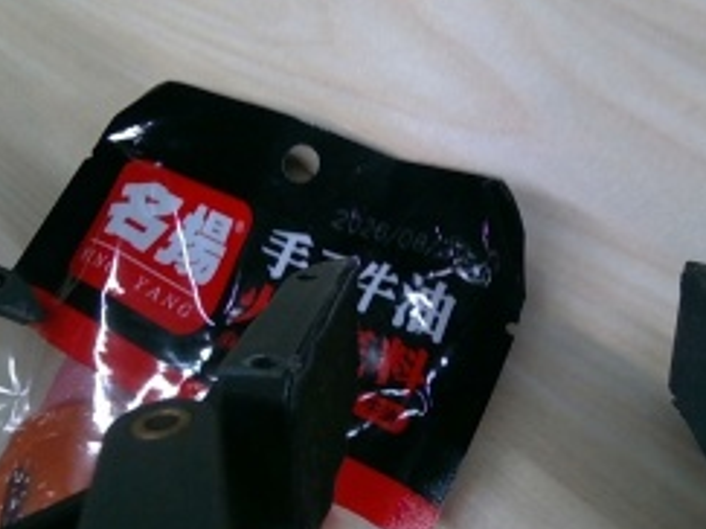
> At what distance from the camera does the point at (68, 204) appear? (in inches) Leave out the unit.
6.5
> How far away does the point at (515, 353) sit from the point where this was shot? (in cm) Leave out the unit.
12.2
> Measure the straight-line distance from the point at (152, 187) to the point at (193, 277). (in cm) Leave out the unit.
2.7
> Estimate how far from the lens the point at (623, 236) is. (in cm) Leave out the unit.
11.9
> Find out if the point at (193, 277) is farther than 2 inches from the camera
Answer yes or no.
yes
